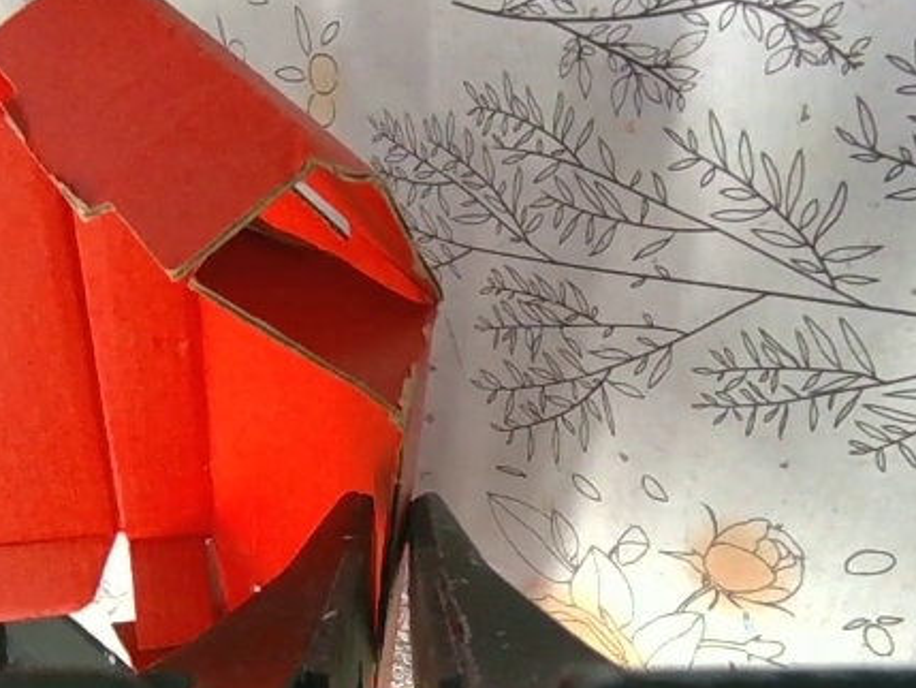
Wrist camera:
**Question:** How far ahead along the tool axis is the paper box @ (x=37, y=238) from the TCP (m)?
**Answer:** 0.052 m

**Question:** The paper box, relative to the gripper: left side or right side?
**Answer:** left

